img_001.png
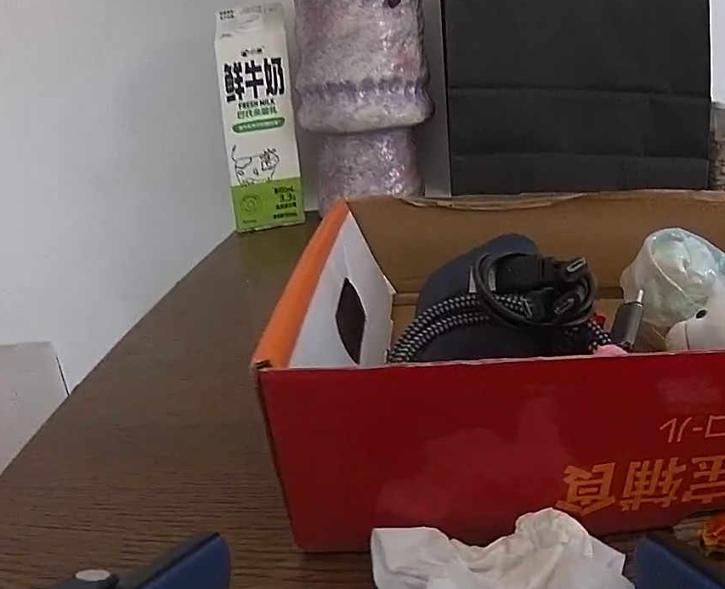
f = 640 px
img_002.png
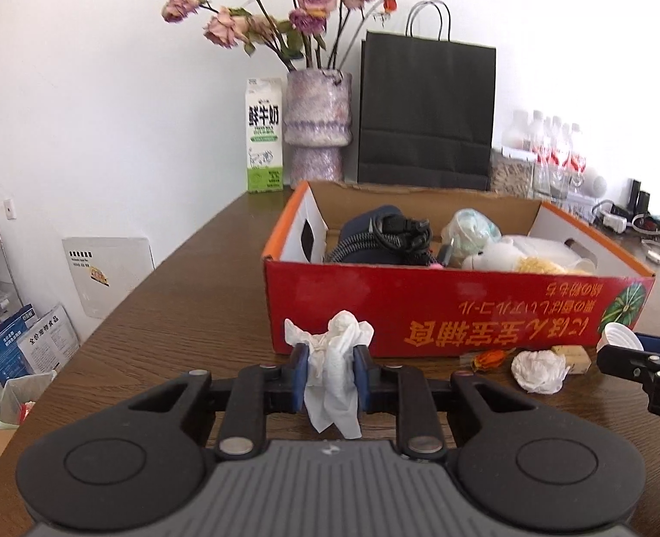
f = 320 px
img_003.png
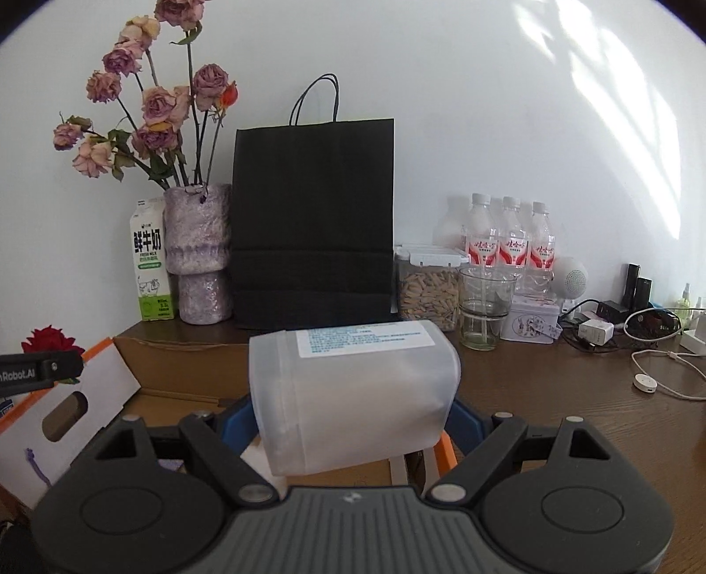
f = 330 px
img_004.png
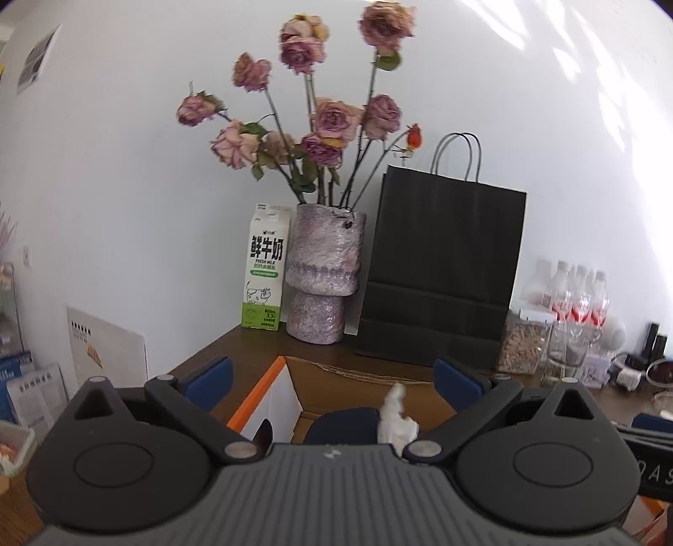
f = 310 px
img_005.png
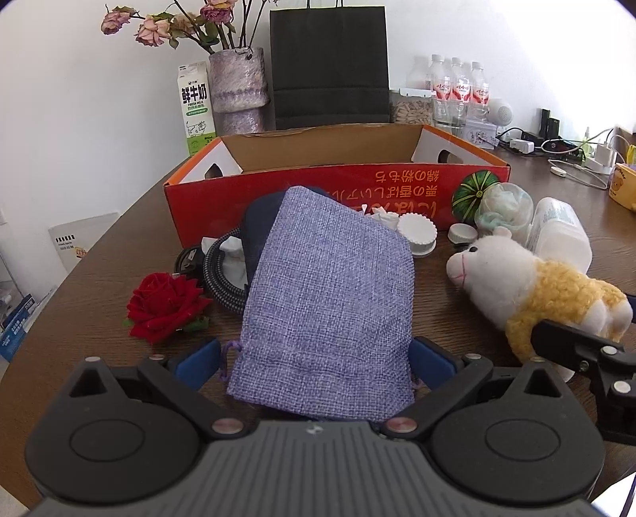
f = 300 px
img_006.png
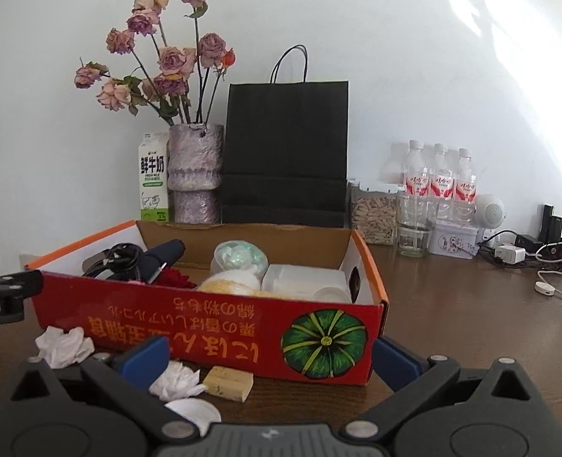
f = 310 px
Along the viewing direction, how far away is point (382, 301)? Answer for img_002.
18.6 centimeters
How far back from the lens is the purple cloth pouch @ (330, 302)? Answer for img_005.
15.4 centimeters
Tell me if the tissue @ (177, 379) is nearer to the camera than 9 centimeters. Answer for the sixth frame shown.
nope
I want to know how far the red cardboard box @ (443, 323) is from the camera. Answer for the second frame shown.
19.3 centimeters
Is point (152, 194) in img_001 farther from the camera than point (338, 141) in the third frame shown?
yep
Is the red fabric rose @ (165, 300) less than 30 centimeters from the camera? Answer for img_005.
yep
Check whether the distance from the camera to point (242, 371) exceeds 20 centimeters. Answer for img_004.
yep
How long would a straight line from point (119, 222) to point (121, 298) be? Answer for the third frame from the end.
21.8 centimeters
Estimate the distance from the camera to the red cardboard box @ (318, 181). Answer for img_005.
23.5 centimeters
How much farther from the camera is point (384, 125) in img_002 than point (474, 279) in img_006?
10.7 centimeters
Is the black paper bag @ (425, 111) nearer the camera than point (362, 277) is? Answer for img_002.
nope
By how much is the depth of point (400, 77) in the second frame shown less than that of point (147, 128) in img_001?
21.9 centimeters
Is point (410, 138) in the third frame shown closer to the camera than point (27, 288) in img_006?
nope
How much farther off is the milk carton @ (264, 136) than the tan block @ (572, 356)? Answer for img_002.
40.2 centimeters
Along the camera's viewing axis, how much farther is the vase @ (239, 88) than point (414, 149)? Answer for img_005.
9.9 centimeters
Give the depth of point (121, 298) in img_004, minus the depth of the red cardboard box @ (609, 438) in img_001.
58.4 centimeters
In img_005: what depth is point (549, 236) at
15.3 centimeters
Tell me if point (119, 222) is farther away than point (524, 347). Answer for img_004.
yep
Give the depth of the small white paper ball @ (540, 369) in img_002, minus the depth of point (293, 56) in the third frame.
-29.2 centimeters
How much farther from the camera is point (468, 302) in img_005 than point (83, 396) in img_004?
12.9 centimeters
